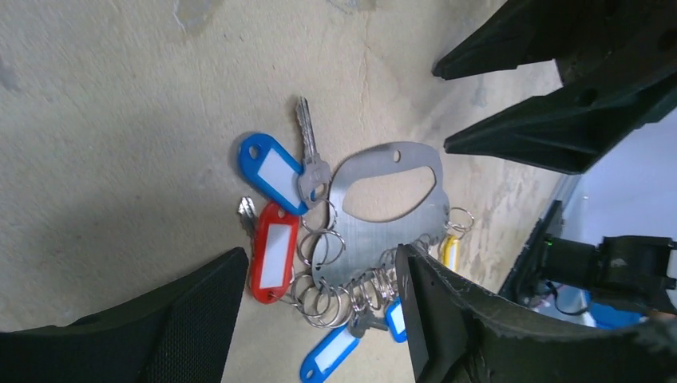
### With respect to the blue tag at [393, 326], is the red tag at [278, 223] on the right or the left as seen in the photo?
left

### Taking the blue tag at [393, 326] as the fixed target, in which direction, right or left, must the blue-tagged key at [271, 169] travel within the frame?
right

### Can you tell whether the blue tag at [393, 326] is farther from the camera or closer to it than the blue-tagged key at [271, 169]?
farther

